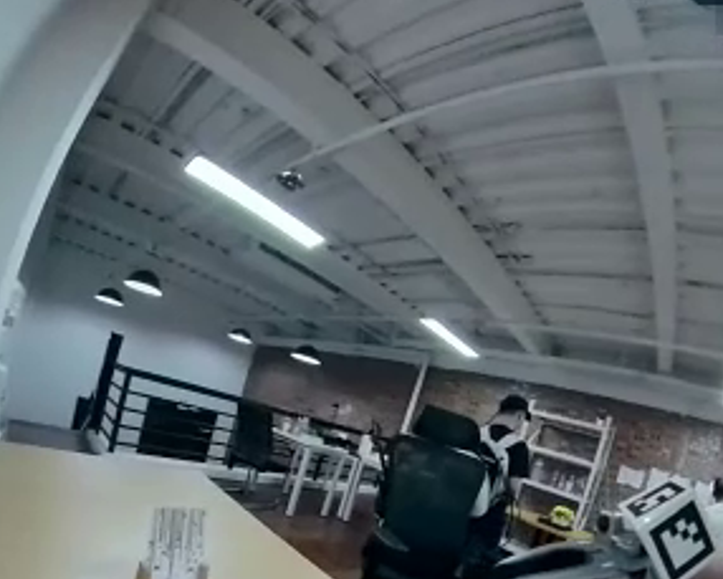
sensor-to-pixel (x=61, y=565) distance:
0.34 meters
pixel (x=448, y=89) depth from viewpoint:
2.36 meters
distance camera to the card holder at (x=175, y=557):
0.39 meters
nearer to lens (pixel (x=342, y=390) / pixel (x=511, y=165)):
pixel (x=511, y=165)
distance between the card holder at (x=175, y=557) and pixel (x=233, y=140):
3.10 meters
measured depth of pixel (x=431, y=236):
3.09 meters
pixel (x=233, y=140) depth value:
3.00 meters
